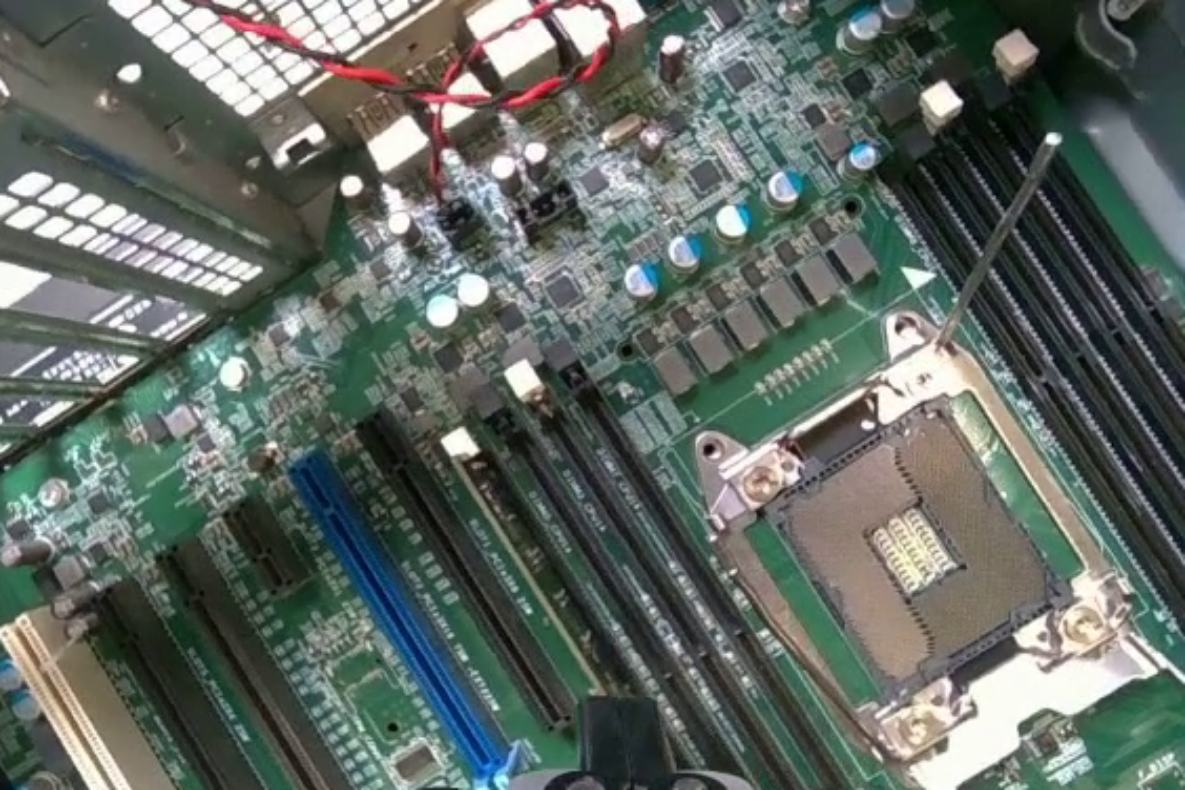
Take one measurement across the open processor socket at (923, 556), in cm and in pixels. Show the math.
Real span ≈ 6.4 cm
Opposite edges: (834, 614), (1053, 473)
Apparent span = √((1053 − 834)² + (614 − 473)²) = 260 px
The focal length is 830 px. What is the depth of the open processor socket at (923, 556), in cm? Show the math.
Depth = focal length × real span / apparent span = 830 × 6.4 / 260 = 20.4 cm
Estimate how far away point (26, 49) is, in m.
0.119
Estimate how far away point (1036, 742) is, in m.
0.202
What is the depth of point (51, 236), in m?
0.138
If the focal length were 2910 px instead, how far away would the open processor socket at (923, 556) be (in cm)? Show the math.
Depth = focal length × real span / apparent span = 2910 × 6.4 / 260 = 71.6 cm
